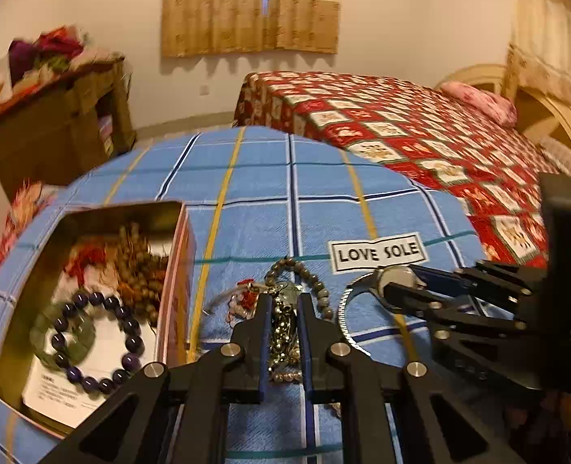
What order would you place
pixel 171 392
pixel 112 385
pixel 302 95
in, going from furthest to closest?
pixel 302 95 → pixel 112 385 → pixel 171 392

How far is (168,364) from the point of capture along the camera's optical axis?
0.112 m

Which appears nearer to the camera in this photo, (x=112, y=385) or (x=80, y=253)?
(x=112, y=385)

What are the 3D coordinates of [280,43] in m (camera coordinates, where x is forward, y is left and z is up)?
(1.575, 0.035, 1.501)

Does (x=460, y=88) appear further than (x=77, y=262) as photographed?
Yes

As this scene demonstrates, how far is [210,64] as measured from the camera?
164.7cm

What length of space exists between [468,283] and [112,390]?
0.262 meters

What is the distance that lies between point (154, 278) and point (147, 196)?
14.4 centimetres

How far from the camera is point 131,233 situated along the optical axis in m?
0.195

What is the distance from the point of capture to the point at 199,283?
0.633ft

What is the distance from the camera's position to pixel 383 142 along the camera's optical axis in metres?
0.445

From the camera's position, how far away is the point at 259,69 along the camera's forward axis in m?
1.819

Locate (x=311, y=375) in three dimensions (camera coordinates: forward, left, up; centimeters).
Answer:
(6.9, -0.8, -4.5)

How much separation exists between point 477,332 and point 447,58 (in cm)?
261.8

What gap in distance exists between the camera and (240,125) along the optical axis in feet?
4.427

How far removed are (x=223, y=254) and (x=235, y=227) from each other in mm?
34

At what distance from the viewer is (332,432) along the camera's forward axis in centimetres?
11.2

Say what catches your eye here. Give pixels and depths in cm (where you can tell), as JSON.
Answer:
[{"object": "purple bead bracelet", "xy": [96, 343]}, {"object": "open pink tin", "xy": [176, 282], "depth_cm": 15.1}]
